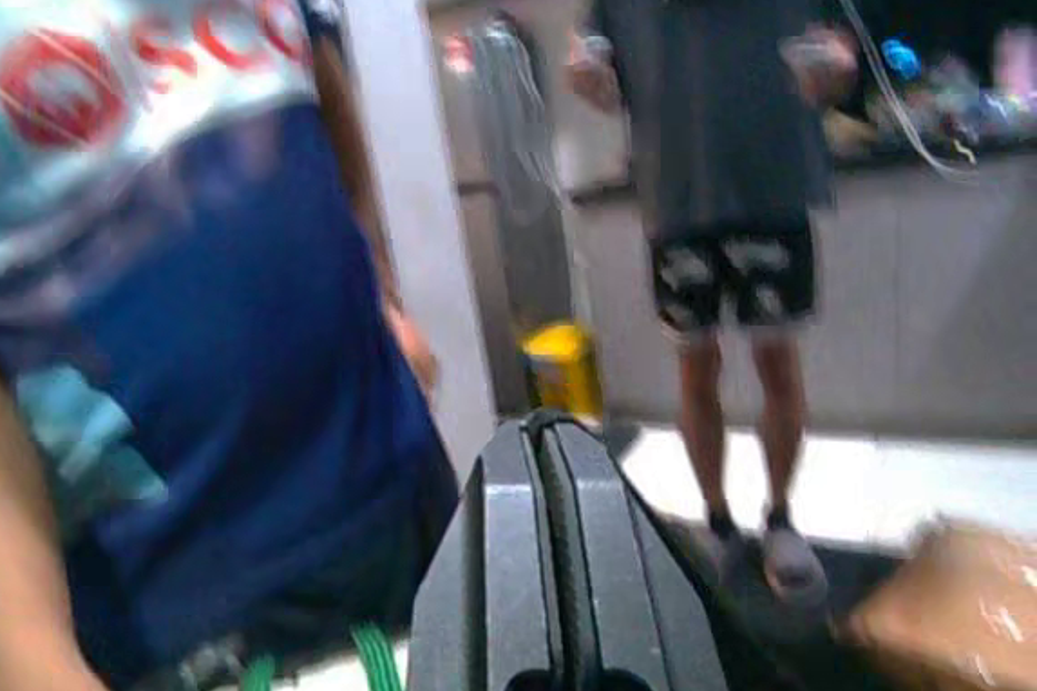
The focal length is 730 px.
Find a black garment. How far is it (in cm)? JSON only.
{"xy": [757, 272], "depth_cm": 115.0}
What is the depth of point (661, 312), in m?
1.252
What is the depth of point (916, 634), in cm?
93.6
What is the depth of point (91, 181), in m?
0.392
